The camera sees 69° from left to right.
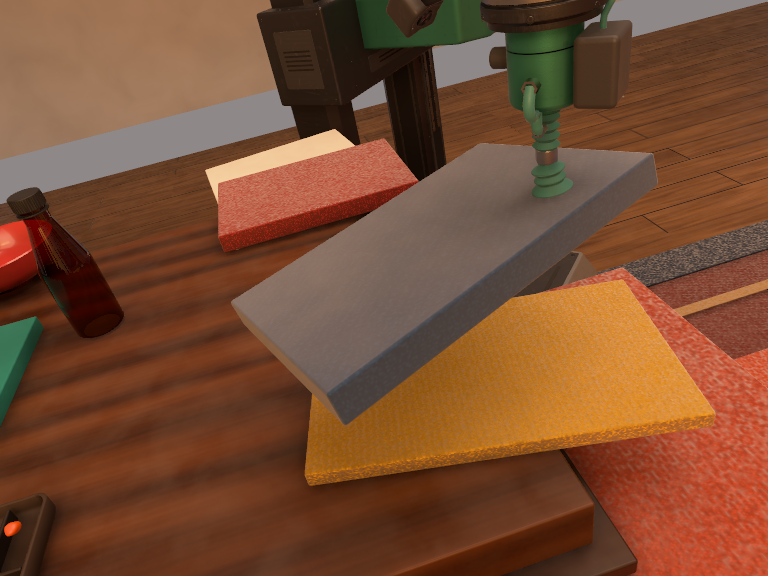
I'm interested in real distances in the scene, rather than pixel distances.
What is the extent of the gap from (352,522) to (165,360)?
10.88 inches

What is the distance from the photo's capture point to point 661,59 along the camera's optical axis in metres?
3.33

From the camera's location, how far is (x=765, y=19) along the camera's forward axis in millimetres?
3587

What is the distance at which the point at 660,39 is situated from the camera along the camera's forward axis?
3.65 m

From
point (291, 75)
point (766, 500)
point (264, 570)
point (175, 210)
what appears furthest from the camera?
point (175, 210)

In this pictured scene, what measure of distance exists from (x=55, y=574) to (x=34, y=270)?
457 millimetres

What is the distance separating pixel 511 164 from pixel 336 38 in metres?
0.70

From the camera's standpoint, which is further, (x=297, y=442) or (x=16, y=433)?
(x=16, y=433)

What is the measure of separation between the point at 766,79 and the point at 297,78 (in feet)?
9.13

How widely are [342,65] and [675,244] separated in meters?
1.33

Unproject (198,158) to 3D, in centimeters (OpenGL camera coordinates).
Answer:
(-112.4, 78.5, -340.4)

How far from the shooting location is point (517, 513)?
1.159 ft

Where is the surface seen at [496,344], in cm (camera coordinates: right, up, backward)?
(9.2, -4.6, -46.1)

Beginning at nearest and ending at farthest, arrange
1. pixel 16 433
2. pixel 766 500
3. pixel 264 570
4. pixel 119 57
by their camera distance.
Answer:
pixel 264 570, pixel 766 500, pixel 16 433, pixel 119 57

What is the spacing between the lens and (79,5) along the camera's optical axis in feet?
12.57

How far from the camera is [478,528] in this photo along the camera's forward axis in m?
0.35

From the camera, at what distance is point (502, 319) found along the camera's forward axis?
0.48 meters

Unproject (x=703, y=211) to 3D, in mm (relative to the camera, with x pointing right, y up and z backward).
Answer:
(1112, 266, -1954)

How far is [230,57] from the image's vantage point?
4228 mm

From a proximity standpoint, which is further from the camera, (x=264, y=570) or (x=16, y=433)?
(x=16, y=433)

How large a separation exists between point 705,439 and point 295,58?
2.930 ft

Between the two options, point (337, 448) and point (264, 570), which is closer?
point (264, 570)

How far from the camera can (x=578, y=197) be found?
323 millimetres
